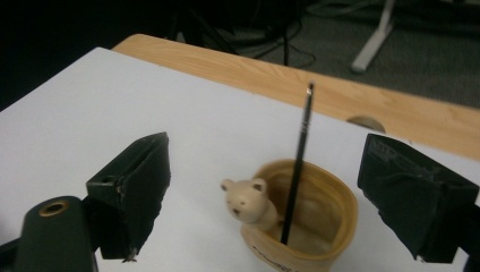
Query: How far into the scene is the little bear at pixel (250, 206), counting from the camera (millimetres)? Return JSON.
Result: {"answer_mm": 147}
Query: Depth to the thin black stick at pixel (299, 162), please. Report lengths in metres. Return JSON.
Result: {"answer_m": 0.186}
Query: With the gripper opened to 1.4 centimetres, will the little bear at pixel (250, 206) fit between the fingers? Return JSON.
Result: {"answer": false}
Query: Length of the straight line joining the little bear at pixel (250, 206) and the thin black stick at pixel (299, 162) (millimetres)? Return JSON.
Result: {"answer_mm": 59}
